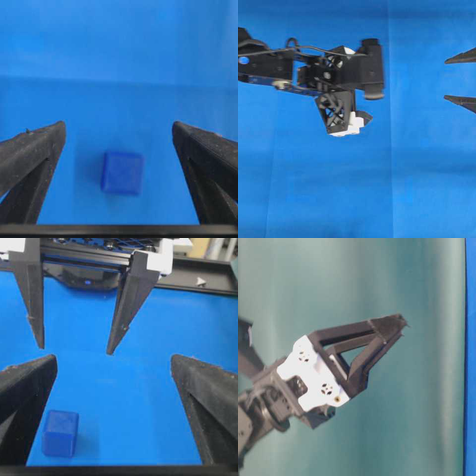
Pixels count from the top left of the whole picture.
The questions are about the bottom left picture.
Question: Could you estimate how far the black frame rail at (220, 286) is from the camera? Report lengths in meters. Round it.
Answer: Approximately 0.86 meters.

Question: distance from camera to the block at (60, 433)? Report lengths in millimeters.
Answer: It's 403 millimeters away.

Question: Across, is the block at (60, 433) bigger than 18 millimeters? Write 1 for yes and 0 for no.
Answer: 1

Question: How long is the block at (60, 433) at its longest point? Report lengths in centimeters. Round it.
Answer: Somewhere around 6 centimeters.

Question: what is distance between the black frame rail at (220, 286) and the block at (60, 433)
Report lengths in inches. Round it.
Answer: Approximately 24 inches.

